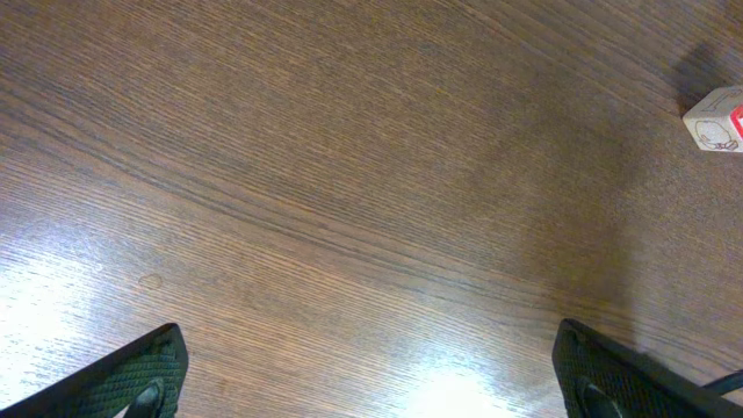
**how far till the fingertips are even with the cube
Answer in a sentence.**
I'd say 16.2 cm.

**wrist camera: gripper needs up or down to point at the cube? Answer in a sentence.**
Move up in the image.

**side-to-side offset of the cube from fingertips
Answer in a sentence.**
I'd say 21.2 cm to the right.

